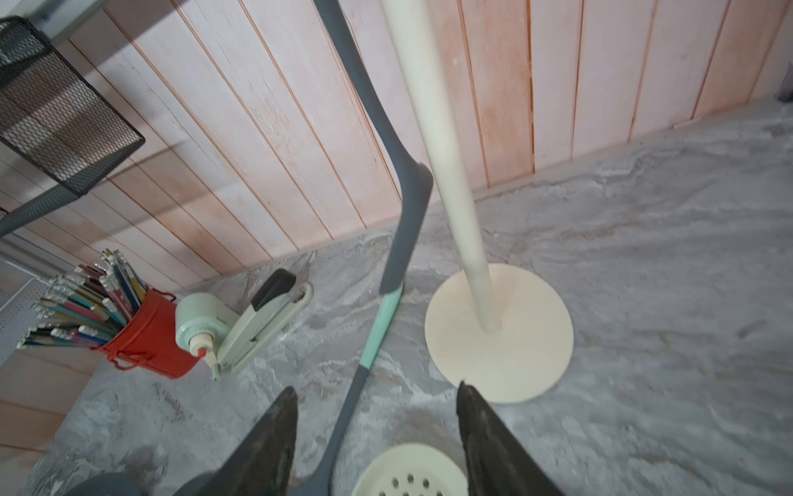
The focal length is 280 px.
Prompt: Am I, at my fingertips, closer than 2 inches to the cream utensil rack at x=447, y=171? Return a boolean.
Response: False

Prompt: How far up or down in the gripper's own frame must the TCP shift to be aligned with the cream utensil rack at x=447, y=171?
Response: Up by 2.1 inches

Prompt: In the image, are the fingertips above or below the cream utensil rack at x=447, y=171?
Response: Below

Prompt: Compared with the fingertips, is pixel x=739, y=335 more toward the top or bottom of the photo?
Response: Top

